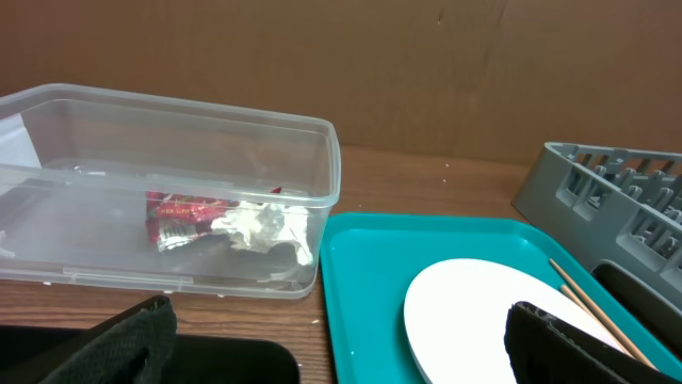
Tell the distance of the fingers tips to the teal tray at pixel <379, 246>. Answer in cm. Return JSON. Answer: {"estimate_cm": 29.7}
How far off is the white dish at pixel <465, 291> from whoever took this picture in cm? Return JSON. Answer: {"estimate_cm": 33.4}
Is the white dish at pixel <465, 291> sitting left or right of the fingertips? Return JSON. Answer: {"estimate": "right"}
